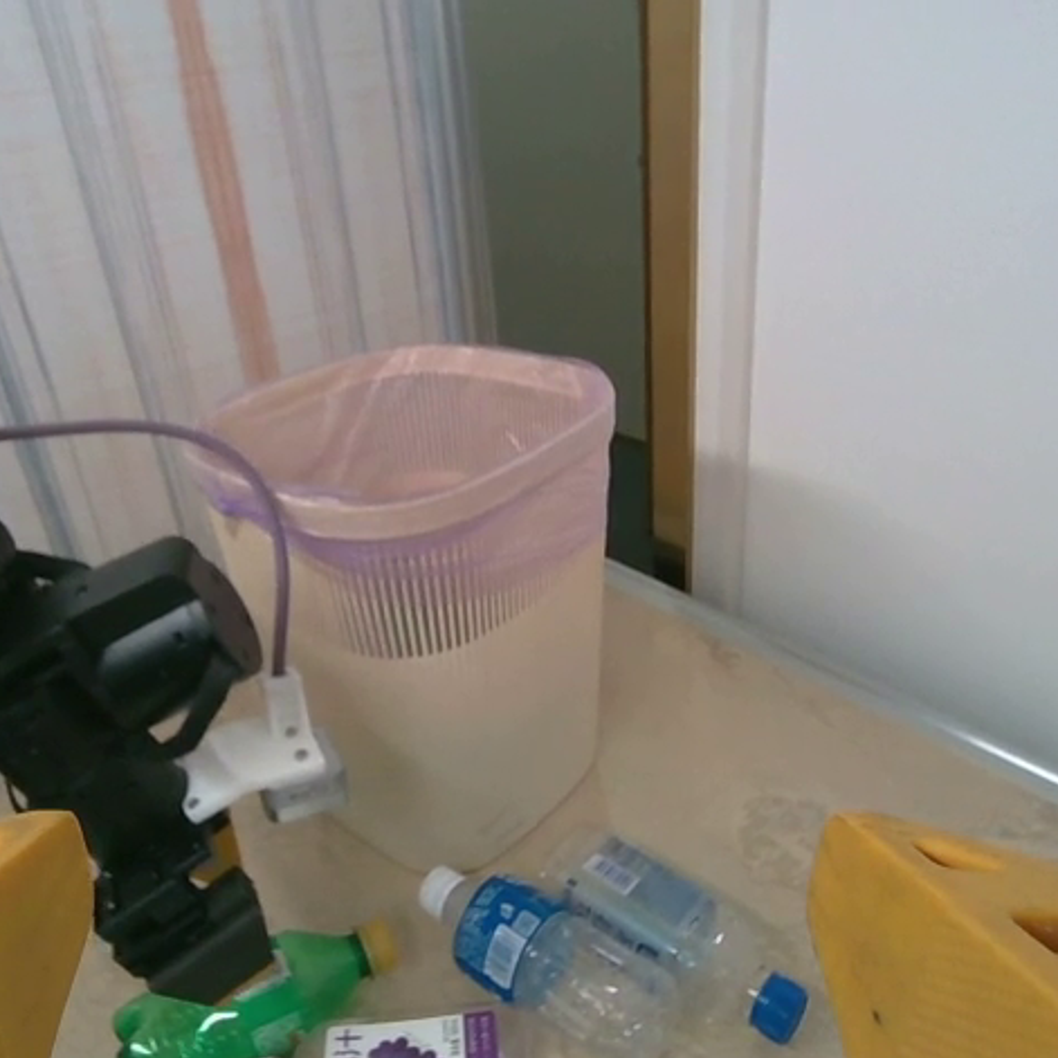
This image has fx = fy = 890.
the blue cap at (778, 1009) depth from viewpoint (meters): 0.467
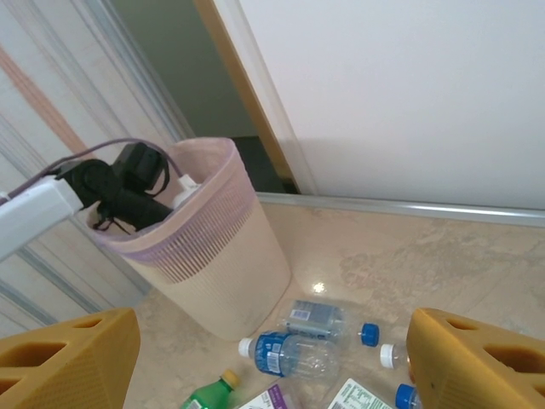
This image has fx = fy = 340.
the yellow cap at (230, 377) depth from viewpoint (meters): 0.523
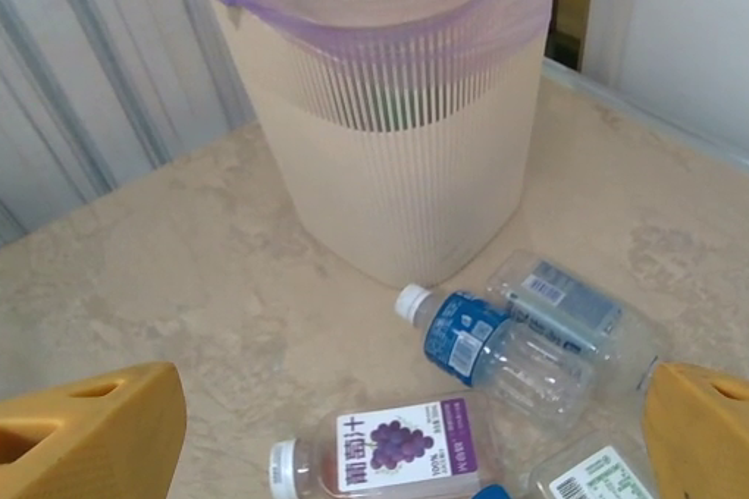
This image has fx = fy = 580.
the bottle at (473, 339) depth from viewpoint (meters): 0.428
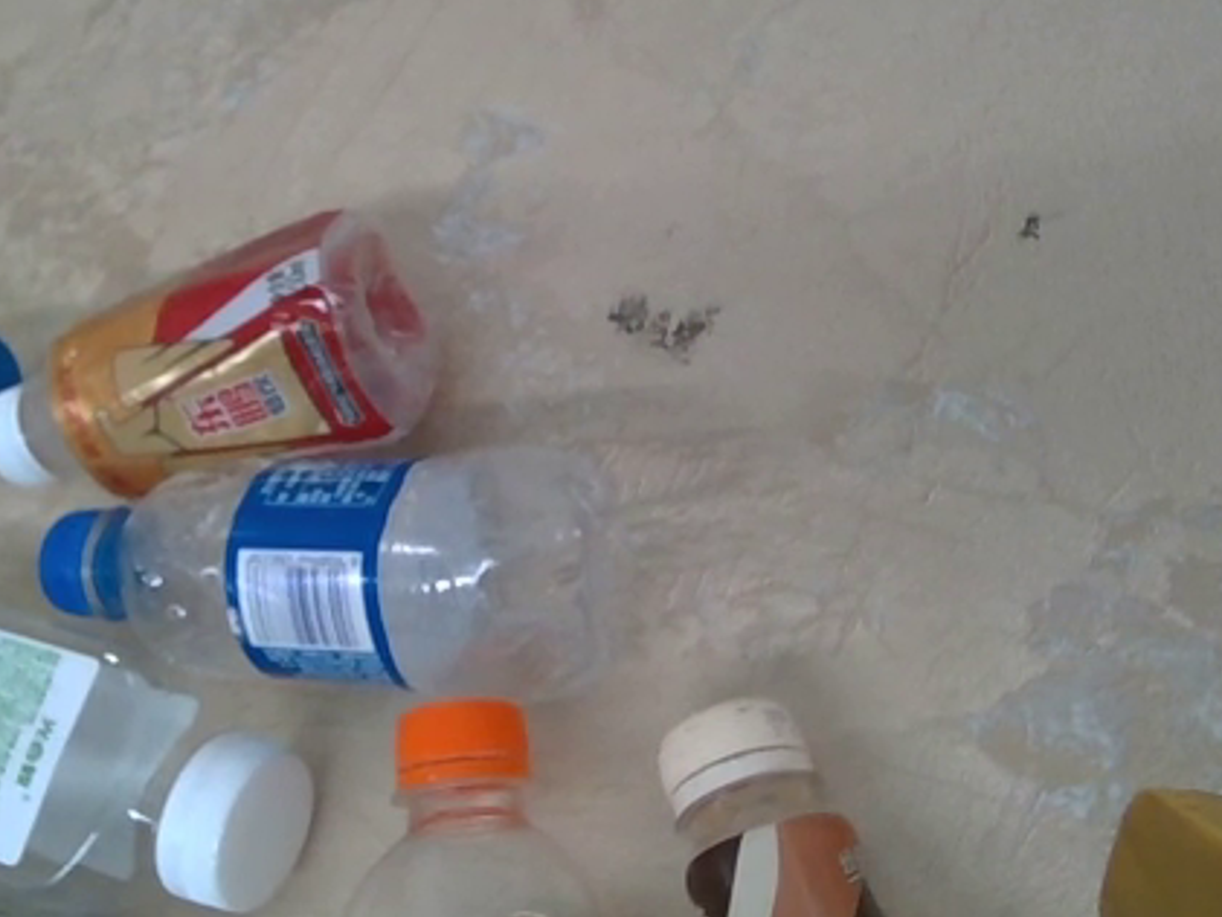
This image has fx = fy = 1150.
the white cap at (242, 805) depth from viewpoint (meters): 0.267
